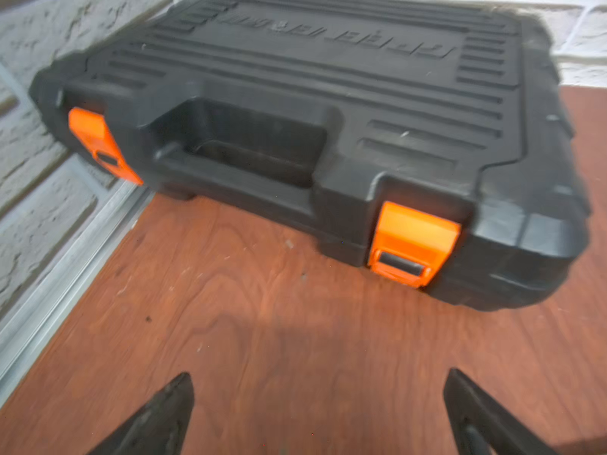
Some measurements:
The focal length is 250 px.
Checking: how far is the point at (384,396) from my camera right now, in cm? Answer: 13.3 cm.
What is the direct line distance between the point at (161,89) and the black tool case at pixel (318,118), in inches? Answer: 4.2 in.
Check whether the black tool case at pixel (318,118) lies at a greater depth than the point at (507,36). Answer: No.
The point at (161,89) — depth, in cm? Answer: 17.5 cm.
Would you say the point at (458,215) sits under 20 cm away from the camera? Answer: Yes.
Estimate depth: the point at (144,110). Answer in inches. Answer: 6.6 in.
